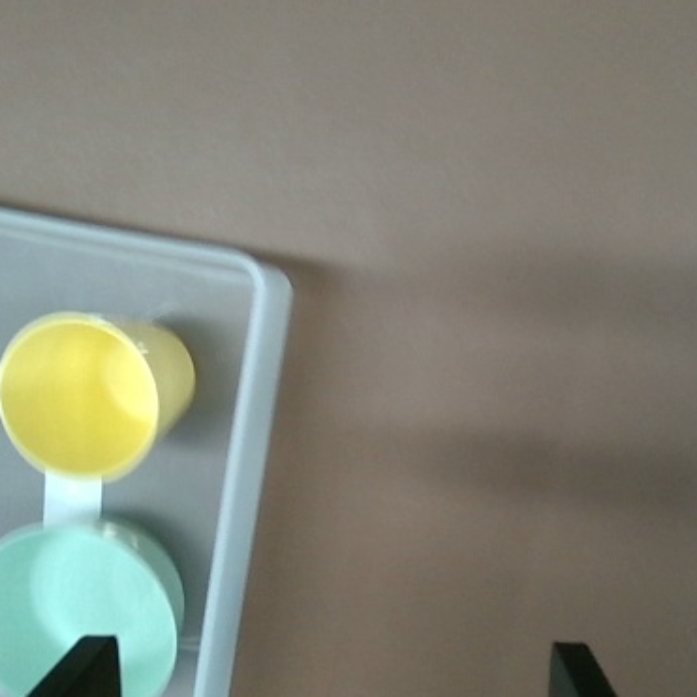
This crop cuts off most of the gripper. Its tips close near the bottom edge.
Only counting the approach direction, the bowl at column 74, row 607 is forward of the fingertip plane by 0.263 m.
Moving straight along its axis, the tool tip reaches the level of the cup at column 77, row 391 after 0.219 m.
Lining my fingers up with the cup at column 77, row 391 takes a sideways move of 0.149 m to the left.
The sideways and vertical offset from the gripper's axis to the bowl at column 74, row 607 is 0.175 m to the left and 0.082 m down.
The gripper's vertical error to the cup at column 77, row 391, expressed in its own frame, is 0.051 m up.
